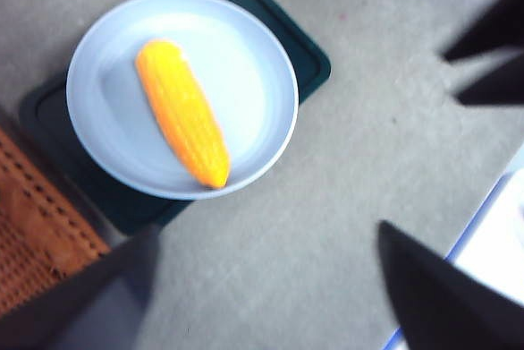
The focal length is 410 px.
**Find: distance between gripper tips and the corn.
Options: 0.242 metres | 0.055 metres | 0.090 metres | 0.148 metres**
0.242 metres

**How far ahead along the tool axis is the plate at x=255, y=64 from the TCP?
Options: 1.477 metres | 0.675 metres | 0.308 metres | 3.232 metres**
0.308 metres

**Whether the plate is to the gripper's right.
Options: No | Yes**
No

